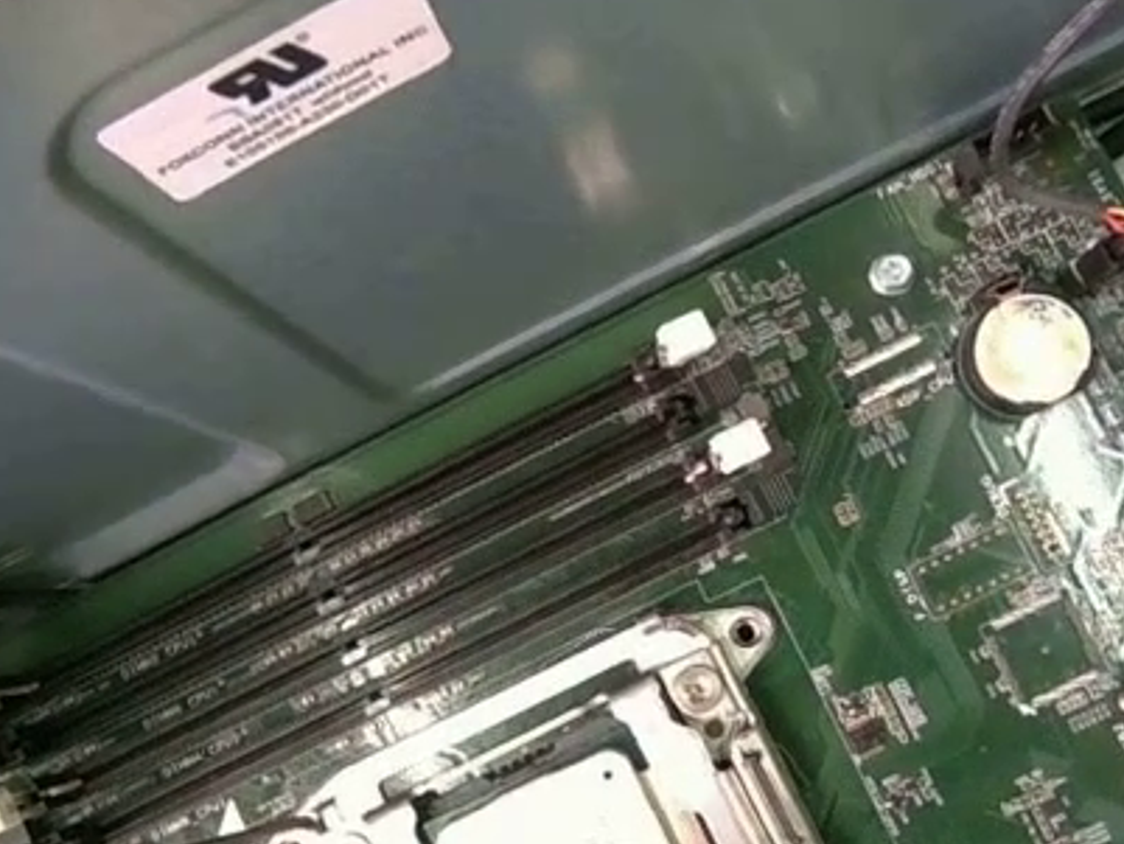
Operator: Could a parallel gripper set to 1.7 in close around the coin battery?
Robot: yes
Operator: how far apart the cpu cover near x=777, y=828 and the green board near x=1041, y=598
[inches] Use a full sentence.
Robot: The actual distance between the cpu cover and the green board is close to 2.4 in.
